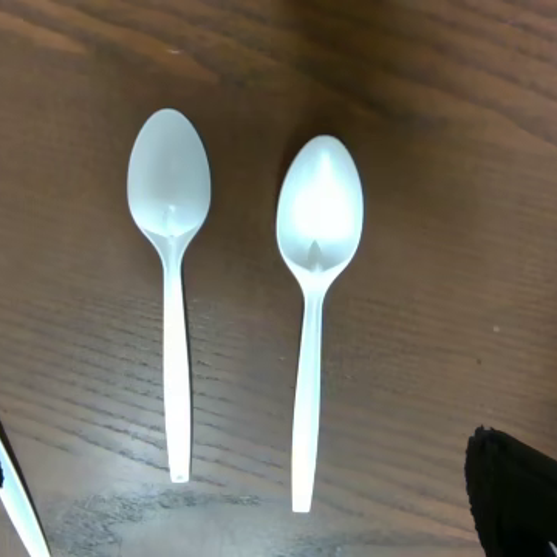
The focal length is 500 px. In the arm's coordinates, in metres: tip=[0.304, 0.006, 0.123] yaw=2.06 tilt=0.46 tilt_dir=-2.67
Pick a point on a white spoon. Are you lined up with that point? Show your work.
White spoon: pixel (167, 163)
Where the gripper would land: (219, 353)
Offset right in the picture ≈ -0.024 m
Offset up in the picture ≈ 0.085 m
Picture right, in the arm's axes = (cos(yaw), sin(yaw)) = (cos(2.06), sin(2.06)) = (-0.470, 0.883)
Picture up, in the arm's axes = (-sin(yaw), cos(yaw)) = (-0.883, -0.470)
Move = offset right · picture right + offset up · picture up = -0.024 · (-0.470, 0.883) + 0.085 · (-0.883, -0.470) = (-0.064, -0.061) m
Goal = tip + move = (0.304, 0.006) + (-0.064, -0.061) = (0.240, -0.055) m
Distance to move = √((-0.064)² + (-0.061)²) = 0.088 m
Lined up (within 0.02 m)? 0.088 ≥ 0.02, so no
